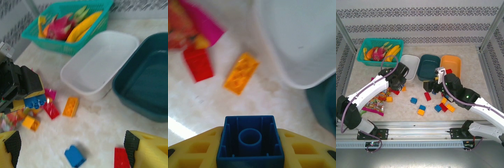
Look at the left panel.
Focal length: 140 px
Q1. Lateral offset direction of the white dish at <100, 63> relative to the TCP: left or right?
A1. right

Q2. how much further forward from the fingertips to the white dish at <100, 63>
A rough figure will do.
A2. approximately 41cm

